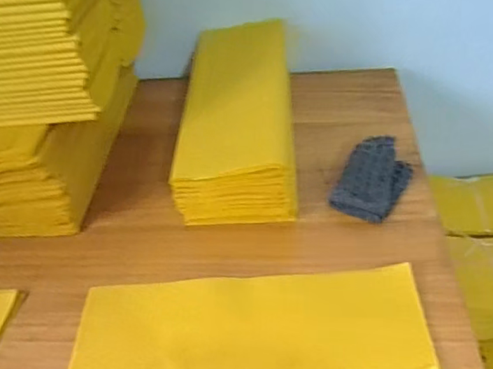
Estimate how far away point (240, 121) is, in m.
0.564
